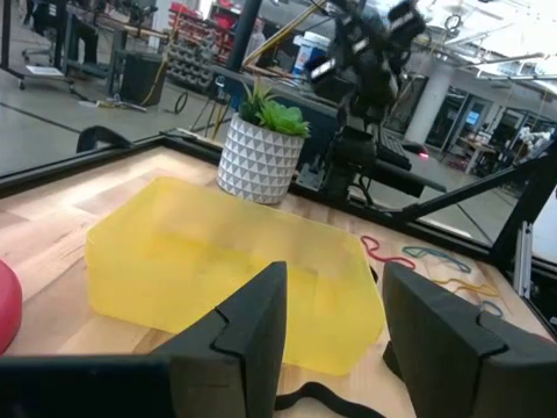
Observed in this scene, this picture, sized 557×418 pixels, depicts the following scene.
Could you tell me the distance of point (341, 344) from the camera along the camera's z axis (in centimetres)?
26.1

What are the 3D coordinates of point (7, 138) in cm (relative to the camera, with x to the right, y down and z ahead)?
(-149.6, -38.8, 216.5)

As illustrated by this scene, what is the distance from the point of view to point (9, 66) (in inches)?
119.73

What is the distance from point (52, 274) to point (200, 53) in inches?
142.17

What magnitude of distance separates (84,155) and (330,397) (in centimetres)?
37.8

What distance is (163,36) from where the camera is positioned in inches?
135.43

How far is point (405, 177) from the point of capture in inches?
26.41

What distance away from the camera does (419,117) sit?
11.406ft

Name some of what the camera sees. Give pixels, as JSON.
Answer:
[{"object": "bin", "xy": [334, 308]}]

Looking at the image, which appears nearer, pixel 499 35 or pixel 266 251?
pixel 266 251

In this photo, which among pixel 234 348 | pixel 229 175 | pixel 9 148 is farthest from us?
pixel 9 148

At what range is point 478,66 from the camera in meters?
3.311

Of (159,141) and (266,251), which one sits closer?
(266,251)

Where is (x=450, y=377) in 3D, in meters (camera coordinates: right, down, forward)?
(0.032, 0.031, 0.066)

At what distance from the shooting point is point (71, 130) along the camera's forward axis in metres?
2.500

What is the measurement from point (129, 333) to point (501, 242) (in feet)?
1.994

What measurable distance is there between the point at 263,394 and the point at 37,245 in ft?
0.954

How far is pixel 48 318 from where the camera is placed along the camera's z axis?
0.810ft
